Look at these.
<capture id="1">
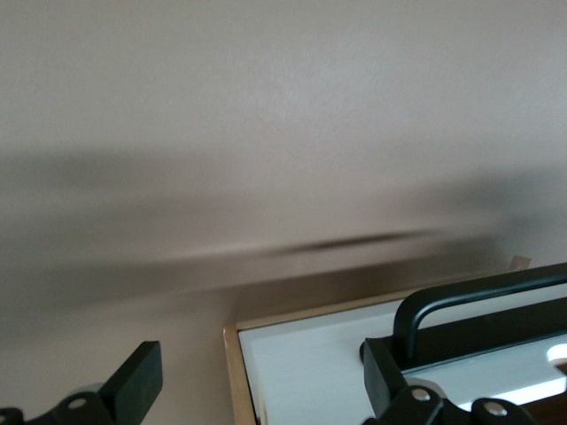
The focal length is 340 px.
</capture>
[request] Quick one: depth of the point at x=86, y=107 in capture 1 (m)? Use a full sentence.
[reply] The point at x=86, y=107 in capture 1 has a depth from the camera of 0.250 metres.
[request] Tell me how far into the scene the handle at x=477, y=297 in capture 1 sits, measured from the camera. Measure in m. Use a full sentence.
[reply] The handle at x=477, y=297 in capture 1 lies at roughly 0.183 metres from the camera.
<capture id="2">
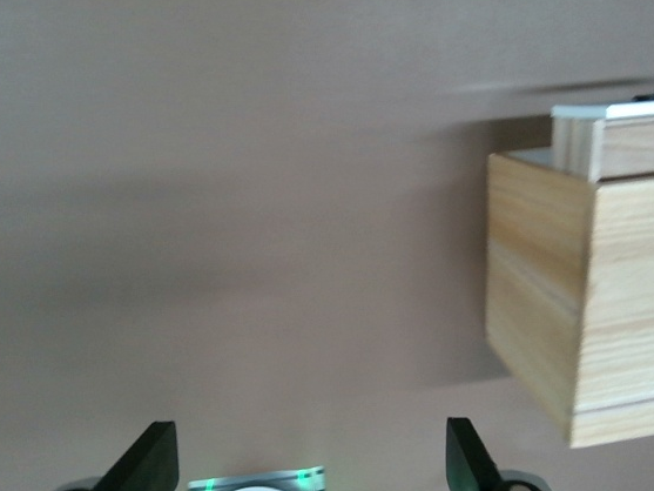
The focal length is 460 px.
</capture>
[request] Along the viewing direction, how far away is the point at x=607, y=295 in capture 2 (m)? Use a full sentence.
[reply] The distance from the camera to the point at x=607, y=295 in capture 2 is 0.370 metres.
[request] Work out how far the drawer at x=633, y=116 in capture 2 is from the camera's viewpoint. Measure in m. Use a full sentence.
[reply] By my estimate, the drawer at x=633, y=116 in capture 2 is 0.345 metres from the camera.
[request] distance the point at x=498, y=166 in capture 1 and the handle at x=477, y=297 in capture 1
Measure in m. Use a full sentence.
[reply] Between the point at x=498, y=166 in capture 1 and the handle at x=477, y=297 in capture 1, the distance is 0.239 metres.
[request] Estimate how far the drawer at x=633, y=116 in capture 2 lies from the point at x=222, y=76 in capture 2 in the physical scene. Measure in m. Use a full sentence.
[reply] Measured in 3D, the distance from the point at x=222, y=76 in capture 2 to the drawer at x=633, y=116 in capture 2 is 0.379 metres.
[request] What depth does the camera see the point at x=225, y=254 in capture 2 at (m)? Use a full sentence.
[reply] Measured from the camera, the point at x=225, y=254 in capture 2 is 0.541 metres away.
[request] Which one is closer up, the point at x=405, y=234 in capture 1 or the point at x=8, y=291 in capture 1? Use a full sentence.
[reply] Of the two, the point at x=405, y=234 in capture 1 and the point at x=8, y=291 in capture 1, the one nearest the camera is the point at x=8, y=291 in capture 1.
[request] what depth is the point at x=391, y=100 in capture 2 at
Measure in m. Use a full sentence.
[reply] The point at x=391, y=100 in capture 2 lies at roughly 0.502 metres from the camera.
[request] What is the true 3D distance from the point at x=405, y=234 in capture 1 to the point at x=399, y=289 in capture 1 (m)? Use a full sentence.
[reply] The estimated distance from the point at x=399, y=289 in capture 1 to the point at x=405, y=234 in capture 1 is 0.061 metres.
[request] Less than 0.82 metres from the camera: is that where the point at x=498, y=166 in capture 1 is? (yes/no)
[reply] yes
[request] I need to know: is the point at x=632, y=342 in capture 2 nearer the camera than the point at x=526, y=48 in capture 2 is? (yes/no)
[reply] yes
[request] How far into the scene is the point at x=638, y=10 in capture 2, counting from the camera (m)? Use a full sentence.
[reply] Along the camera's viewing axis, the point at x=638, y=10 in capture 2 is 0.495 metres out.
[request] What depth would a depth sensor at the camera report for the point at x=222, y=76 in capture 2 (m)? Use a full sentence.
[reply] The depth of the point at x=222, y=76 in capture 2 is 0.479 metres.
